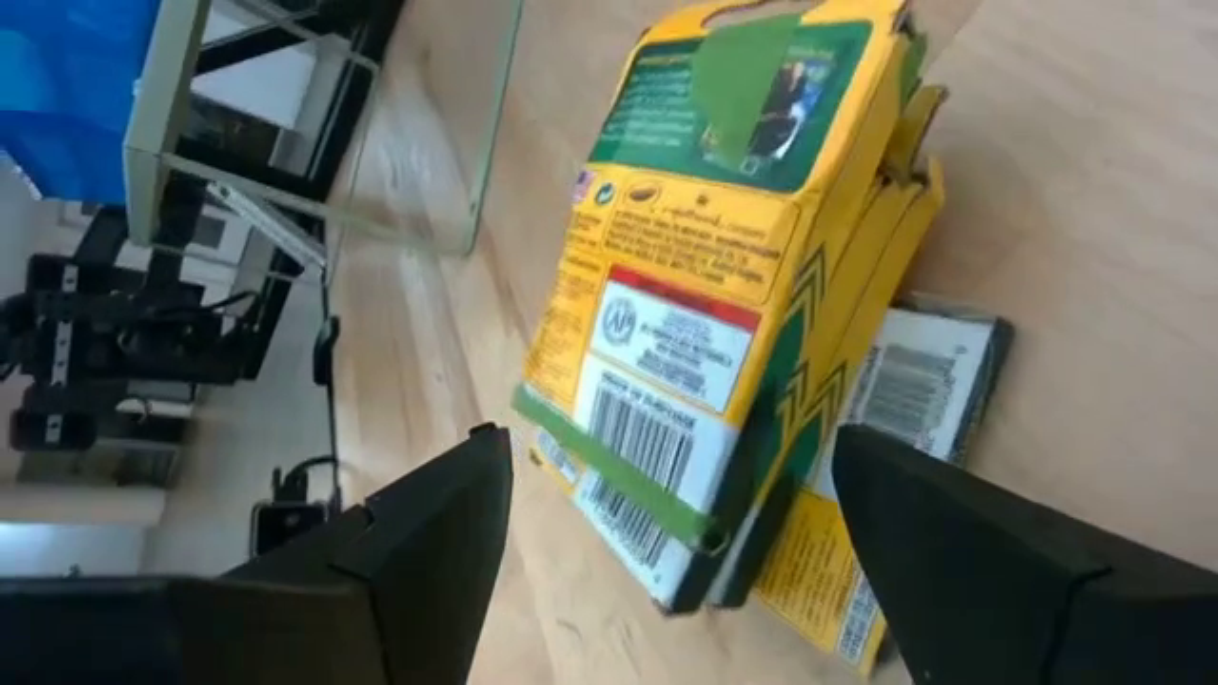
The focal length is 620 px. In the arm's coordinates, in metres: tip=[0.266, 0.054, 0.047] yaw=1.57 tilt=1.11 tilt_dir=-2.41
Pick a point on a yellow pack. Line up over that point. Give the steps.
Yellow pack: pixel (708, 240)
Spot straight below the gripper: (690, 453)
Offset right in the image ≈ 0.013 m
Offset up in the image ≈ 0.037 m
Image right, in the arm's axes = (cos(yaw), sin(yaw)) = (cos(1.57), sin(1.57)) = (0.001, 1.000)
Image up, in the arm's axes = (-sin(yaw), cos(yaw)) = (-1.000, 0.001)
Move = offset right × image right + offset up × image up = 0.013 × (0.001, 1.000) + 0.037 × (-1.000, 0.001) = (-0.037, 0.013) m
Goal = tip + move = (0.266, 0.054) + (-0.037, 0.013) = (0.229, 0.067) m
Distance to move = √((-0.037)² + 0.013²) = 0.039 m
Lined up already (within 0.02 m)? 0.039 ≥ 0.02, so no
